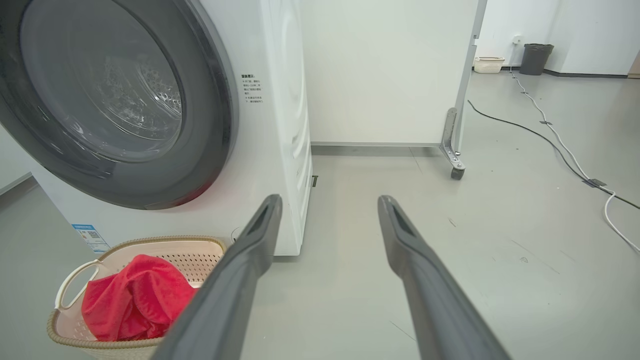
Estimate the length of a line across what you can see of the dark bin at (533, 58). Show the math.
True size ~ 22.1 cm
Edges: (523, 56), (546, 61)
Size in pixels = sqrt((546 - 523)**2 + (61 - 56)**2) = 24 px
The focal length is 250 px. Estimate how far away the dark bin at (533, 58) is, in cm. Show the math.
Distance from the camera = focal length * true size / size in pixels = 250 * 22.1 / 24 = 230.2 cm
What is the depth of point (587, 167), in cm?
96.3
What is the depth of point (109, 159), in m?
0.480
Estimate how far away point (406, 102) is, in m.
0.946
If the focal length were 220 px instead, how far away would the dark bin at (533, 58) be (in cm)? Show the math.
Distance from the camera = focal length * true size / size in pixels = 220 * 22.1 / 24 = 202.6 cm
